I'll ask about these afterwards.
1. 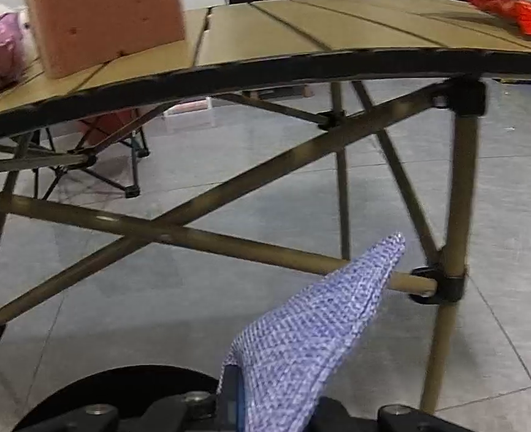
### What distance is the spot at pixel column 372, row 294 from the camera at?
10.9 cm.

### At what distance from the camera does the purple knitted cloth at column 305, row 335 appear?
10.4 cm.

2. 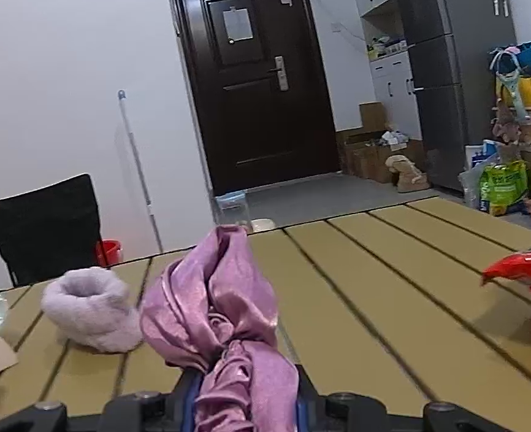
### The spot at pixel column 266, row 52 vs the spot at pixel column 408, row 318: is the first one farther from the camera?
Yes.

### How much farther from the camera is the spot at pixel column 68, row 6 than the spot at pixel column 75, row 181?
31.2 cm.

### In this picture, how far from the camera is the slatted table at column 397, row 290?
35.6 cm.

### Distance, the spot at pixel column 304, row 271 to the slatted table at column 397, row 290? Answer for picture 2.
11.0 cm.

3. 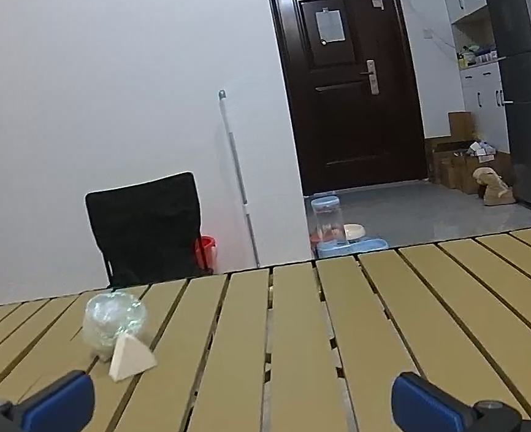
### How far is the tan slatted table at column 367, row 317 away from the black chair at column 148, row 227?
103.1 cm.

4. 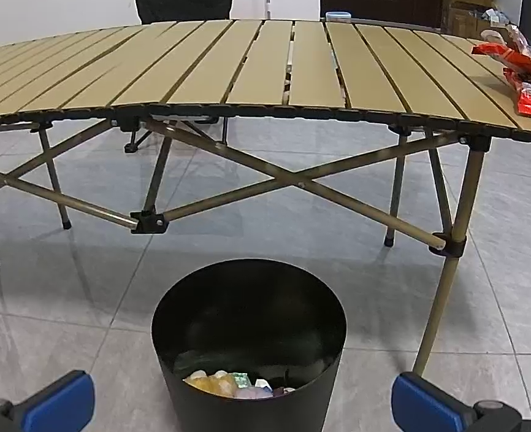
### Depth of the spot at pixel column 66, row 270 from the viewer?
98.4 cm.

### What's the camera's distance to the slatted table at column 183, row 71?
53.2 cm.

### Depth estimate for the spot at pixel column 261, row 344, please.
64.8 cm.

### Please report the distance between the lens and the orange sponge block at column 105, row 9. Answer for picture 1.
24.9 cm.

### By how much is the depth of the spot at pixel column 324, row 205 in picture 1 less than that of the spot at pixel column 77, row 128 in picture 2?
57.1 cm.

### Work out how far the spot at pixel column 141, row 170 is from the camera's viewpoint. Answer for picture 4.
138.8 cm.

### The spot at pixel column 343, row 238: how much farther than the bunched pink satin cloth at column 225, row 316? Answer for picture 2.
38.9 cm.

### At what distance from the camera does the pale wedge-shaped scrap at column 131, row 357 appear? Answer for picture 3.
38.6 cm.

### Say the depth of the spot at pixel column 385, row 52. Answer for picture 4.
64.5 cm.

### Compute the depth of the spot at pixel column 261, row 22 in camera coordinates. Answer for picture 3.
169.5 cm.

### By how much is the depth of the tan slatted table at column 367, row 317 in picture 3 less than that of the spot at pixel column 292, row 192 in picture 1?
72.8 cm.

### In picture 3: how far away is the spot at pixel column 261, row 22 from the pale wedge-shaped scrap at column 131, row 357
159.2 cm.

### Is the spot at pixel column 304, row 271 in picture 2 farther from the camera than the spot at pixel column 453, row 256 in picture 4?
No.

